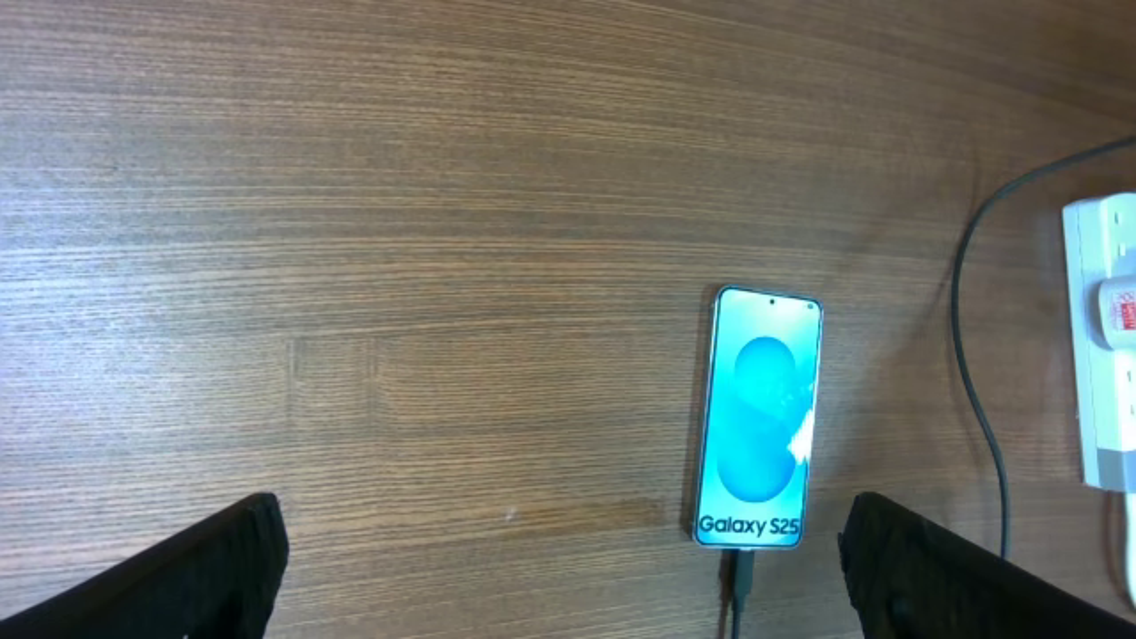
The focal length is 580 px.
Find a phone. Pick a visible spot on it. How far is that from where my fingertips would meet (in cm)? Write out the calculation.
Where the fingertips would meet: at (563, 525), depth ≈ 9.5 cm
Phone: at (764, 366), depth ≈ 33.1 cm
Ahead = object depth - fingertip depth = 33.1 - 9.5 = 23.6 cm
Right of the fingertips ≈ 11.3 cm
Down from the fingertips ≈ -0.8 cm
Distance = √(ahead² + right² + down²) = √(23.6² + 11.3² + (-0.8)²) = 26.2 cm
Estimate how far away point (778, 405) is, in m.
0.332
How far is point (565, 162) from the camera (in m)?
0.311
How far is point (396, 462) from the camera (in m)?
0.282
